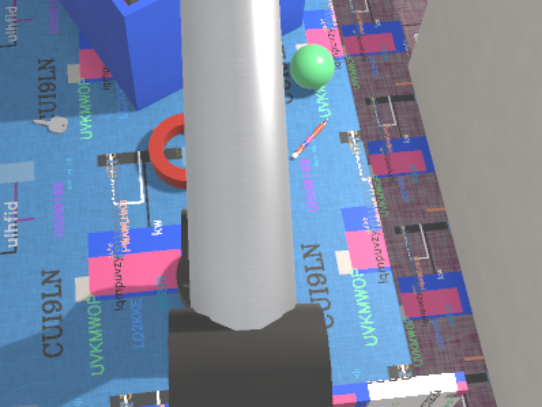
Question: the camera and the ball at (312, 67) less than 1 meter apart? Yes or no?
Answer: no

Question: Work out how far the spot at pixel (169, 117) is from the camera's viewpoint. Use m.
Answer: 1.28 meters

Question: Tell me how far it is between the spot at pixel (169, 117) and the ball at (312, 67). Use m.
Answer: 0.22 meters

